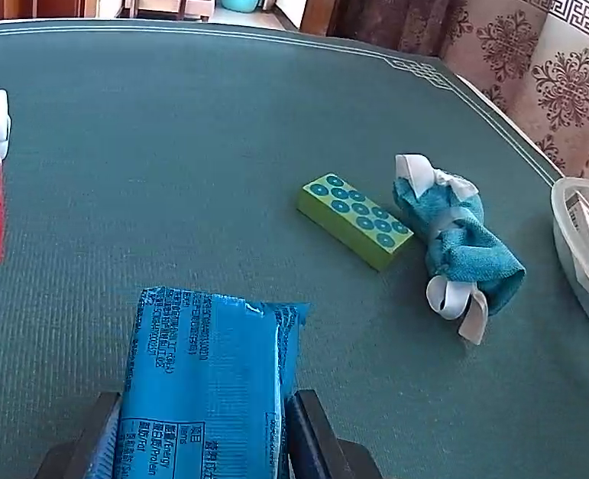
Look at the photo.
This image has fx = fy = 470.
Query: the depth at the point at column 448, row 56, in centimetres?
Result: Approximately 81 centimetres.
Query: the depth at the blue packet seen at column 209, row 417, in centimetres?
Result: Approximately 10 centimetres.
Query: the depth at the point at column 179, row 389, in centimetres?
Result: Approximately 11 centimetres.
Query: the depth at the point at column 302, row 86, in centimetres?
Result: Approximately 40 centimetres.
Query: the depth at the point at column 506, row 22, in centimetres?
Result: Approximately 74 centimetres.
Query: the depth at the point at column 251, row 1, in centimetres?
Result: Approximately 367 centimetres.
